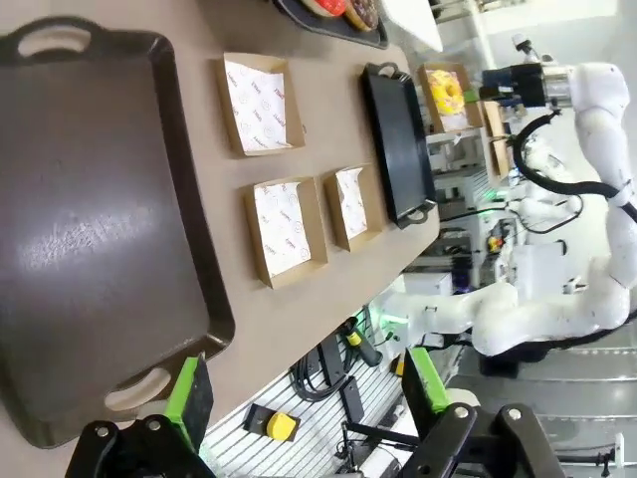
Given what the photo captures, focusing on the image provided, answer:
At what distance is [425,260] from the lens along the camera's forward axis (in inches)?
101.87

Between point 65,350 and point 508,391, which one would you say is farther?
point 508,391

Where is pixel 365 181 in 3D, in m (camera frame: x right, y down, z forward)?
(0.099, -0.129, 0.734)

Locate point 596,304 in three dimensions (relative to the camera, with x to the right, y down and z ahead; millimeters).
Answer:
(635, 137, 639)

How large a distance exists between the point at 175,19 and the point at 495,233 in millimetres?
2636

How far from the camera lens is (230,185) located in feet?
1.517

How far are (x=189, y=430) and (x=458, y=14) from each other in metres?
4.531

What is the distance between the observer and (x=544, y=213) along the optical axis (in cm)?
208.7

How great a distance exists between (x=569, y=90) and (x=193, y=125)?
641 millimetres

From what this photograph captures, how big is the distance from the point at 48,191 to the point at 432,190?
94.3 cm

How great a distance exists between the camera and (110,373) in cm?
31.8

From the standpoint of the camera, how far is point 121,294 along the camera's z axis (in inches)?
13.23

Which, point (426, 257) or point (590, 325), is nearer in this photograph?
point (590, 325)

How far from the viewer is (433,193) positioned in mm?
1002

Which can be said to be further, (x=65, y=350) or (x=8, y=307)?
(x=65, y=350)

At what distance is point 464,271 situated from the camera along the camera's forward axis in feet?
8.117

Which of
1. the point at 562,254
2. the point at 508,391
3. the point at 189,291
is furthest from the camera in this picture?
the point at 508,391

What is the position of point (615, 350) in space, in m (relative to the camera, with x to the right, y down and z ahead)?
(3.480, 1.239, 3.039)

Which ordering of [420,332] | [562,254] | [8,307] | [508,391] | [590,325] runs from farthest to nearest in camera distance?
[508,391] → [562,254] → [420,332] → [590,325] → [8,307]

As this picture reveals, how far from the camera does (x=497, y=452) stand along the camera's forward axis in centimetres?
8.1

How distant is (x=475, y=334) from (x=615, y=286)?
39.1 centimetres

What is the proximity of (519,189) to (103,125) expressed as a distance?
2999 millimetres

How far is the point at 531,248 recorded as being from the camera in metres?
2.342
